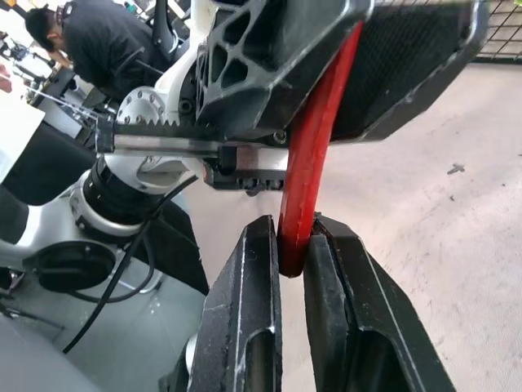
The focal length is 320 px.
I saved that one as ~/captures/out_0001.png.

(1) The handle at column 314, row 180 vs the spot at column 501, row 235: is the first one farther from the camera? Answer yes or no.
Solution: no
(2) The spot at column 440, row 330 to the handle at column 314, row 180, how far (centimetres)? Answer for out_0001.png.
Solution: 12.7 cm
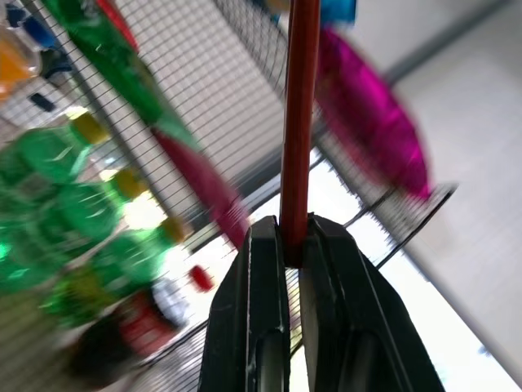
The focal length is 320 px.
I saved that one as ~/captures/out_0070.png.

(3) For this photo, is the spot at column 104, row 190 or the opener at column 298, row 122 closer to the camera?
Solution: the opener at column 298, row 122
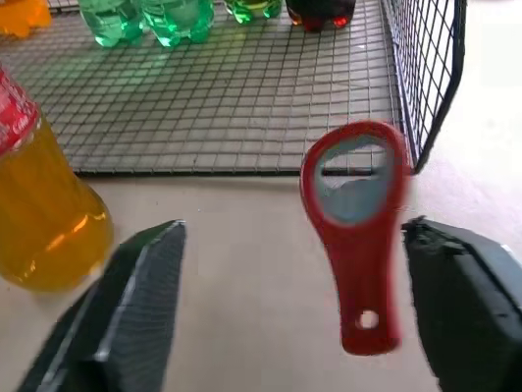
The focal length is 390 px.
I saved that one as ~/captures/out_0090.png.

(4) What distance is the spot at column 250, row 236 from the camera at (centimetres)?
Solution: 19.0 cm
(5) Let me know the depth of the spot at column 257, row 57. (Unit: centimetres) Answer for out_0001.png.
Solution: 6.5 cm
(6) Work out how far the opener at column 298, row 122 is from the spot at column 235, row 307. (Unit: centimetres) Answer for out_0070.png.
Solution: 4.8 cm
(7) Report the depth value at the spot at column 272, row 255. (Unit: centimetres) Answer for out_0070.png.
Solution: 7.5 cm
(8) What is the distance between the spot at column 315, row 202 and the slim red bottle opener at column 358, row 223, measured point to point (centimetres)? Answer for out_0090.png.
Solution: 1.3 cm
